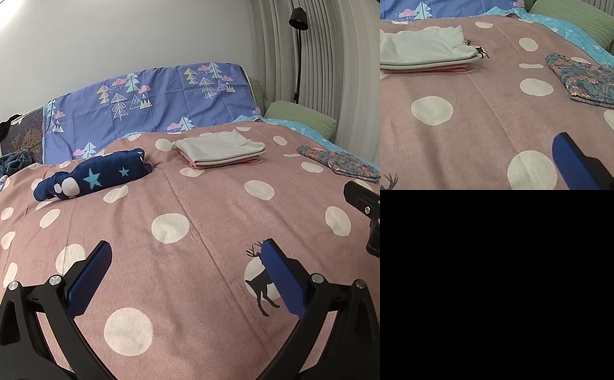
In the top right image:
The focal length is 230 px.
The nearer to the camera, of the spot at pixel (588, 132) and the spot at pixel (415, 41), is the spot at pixel (588, 132).
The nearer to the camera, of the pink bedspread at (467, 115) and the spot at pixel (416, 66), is the pink bedspread at (467, 115).
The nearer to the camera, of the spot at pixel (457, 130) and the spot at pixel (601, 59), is the spot at pixel (457, 130).
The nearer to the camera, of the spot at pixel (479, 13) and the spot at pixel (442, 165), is the spot at pixel (442, 165).
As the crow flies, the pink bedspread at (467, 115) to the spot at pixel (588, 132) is 21.1 cm.
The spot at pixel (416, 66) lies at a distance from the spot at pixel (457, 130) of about 19.2 cm.
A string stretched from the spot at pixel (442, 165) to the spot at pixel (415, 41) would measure 37.2 cm.
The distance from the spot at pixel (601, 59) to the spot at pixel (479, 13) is 63.8 cm.
